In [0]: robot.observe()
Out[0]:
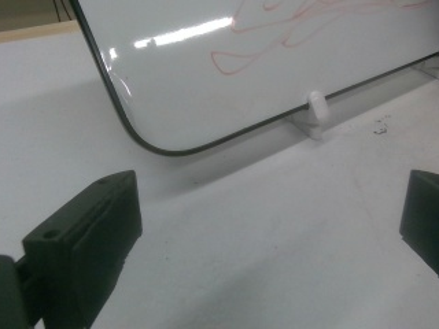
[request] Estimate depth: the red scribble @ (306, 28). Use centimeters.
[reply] approx. 20.3 cm
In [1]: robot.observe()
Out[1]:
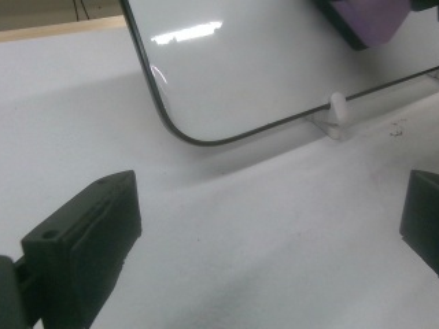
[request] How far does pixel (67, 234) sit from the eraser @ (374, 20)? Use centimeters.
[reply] approx. 21.5 cm
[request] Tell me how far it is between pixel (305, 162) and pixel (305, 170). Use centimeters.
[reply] approx. 0.8 cm
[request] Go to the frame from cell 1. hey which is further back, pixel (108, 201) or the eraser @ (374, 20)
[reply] the eraser @ (374, 20)
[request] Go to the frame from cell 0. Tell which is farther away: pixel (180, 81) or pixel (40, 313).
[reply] pixel (180, 81)
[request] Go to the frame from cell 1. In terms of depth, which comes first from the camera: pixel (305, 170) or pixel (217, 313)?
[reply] pixel (217, 313)
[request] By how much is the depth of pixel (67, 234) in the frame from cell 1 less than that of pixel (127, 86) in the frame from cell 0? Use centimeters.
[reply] 10.0 cm
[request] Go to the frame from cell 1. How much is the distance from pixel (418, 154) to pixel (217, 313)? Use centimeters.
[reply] approx. 18.9 cm
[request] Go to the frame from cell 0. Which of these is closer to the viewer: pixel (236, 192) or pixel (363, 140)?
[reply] pixel (236, 192)
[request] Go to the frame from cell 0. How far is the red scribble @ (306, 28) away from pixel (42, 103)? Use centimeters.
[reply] approx. 21.7 cm
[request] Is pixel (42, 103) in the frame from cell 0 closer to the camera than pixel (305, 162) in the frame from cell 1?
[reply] no
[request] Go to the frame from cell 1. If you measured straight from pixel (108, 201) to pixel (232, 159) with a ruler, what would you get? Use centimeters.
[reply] approx. 14.1 cm
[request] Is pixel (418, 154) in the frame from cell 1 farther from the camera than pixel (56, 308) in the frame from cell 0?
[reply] yes
